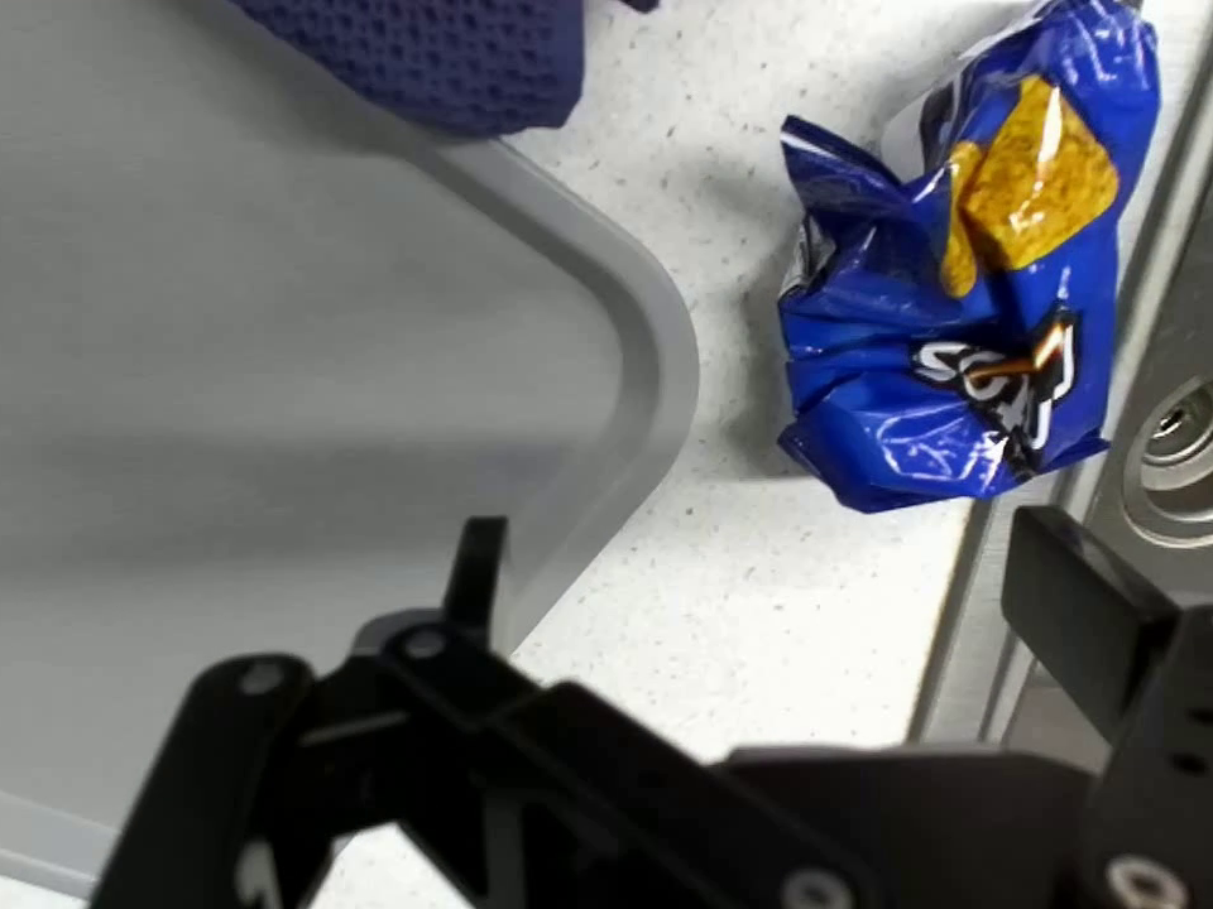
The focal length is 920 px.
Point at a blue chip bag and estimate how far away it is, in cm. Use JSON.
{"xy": [954, 304], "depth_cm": 22.1}
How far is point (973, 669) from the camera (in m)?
0.36
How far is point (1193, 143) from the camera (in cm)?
27.3
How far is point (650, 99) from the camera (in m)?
0.25
